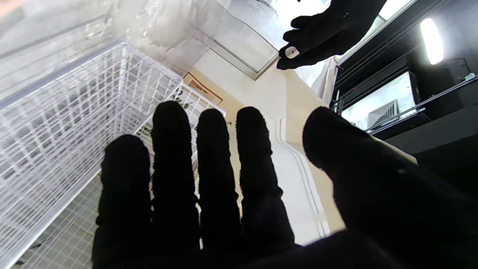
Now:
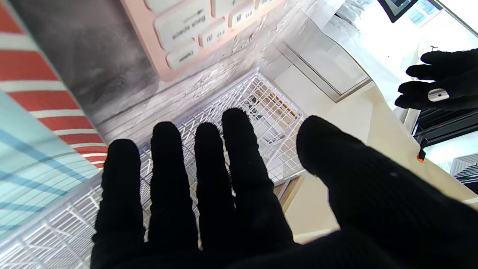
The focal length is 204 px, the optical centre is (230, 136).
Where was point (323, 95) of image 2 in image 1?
[243, 75]
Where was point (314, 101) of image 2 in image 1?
[235, 81]
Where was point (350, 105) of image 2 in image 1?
[267, 81]
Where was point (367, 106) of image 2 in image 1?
[282, 81]
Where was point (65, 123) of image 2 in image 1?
out of view
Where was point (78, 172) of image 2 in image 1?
out of view
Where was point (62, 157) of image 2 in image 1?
out of view
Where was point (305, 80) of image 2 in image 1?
[224, 63]
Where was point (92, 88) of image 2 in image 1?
out of view
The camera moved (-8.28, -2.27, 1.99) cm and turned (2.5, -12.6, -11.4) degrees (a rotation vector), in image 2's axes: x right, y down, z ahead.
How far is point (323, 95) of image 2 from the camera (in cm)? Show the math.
In image 1: (243, 75)
Lens distortion: small
Corrected for the turn = (243, 75) rotated by (-2.5, 12.6, 11.4) degrees = (300, 90)
Disparity in x = 300 - 323 = -23 px
Pixels from centre = 300 - 230 = 70 px
Depth = (focal length × move right - pixels from centre × move ahead) / disparity = (204 × (-8.28) - 70 × 1.99) / (-23) = (-1689.12 - 139.3) / (-23) = -1828.42 / (-23) = 79.5 cm
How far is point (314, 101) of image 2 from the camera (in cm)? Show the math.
In image 1: (235, 81)
Lens distortion: small
Corrected for the turn = (235, 81) rotated by (-2.5, 12.6, 11.4) degrees = (291, 95)
Disparity in x = 291 - 314 = -23 px
Pixels from centre = 291 - 230 = 61 px
Depth = (focal length × move right - pixels from centre × move ahead) / disparity = (204 × (-8.28) - 61 × 1.99) / (-23) = (-1689.12 - 121.39) / (-23) = -1810.51 / (-23) = 78.7 cm
